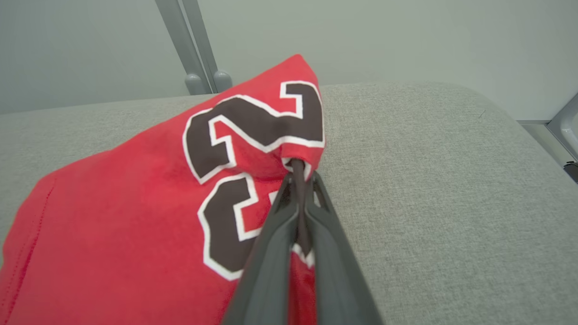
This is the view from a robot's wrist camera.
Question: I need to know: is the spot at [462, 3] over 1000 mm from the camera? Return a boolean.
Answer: false

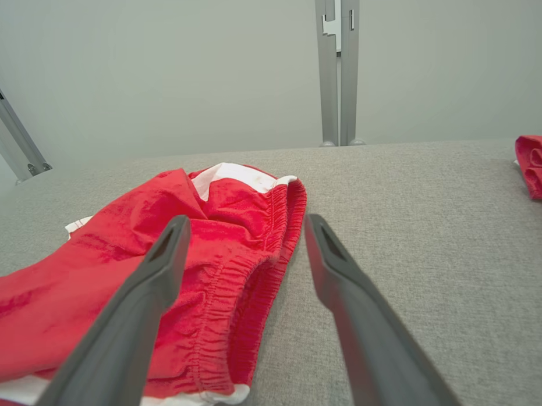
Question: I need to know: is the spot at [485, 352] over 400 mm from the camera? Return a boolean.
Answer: false

